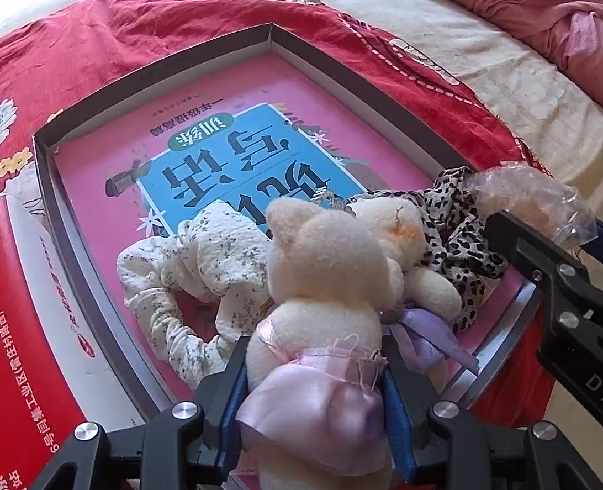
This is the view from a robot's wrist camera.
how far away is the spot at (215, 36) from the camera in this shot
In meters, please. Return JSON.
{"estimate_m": 0.289}
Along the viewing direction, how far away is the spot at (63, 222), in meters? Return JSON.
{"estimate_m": 0.170}
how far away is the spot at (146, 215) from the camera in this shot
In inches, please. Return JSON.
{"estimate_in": 7.5}
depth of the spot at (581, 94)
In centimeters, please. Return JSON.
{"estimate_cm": 35.4}
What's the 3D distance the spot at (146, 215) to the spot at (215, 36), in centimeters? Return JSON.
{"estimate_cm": 21.7}
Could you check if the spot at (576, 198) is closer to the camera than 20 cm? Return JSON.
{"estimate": true}
